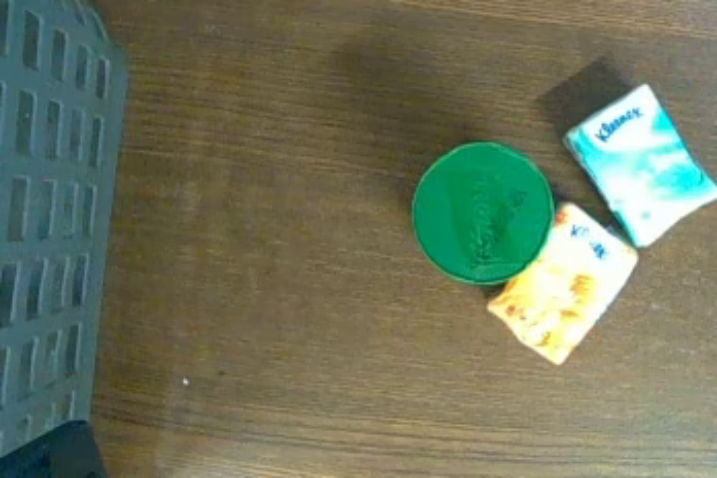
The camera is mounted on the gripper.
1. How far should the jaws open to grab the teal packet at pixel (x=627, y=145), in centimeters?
5.2 centimeters
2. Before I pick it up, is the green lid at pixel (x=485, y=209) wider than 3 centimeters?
yes
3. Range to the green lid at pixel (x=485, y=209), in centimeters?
31.0 centimeters
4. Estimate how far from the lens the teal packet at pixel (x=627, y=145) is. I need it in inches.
14.2 inches
